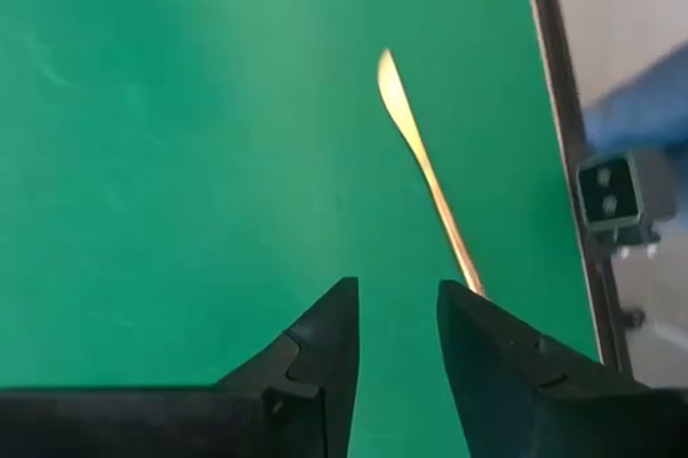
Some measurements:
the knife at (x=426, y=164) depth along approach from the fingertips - 17.5 cm
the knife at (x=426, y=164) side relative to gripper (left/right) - right
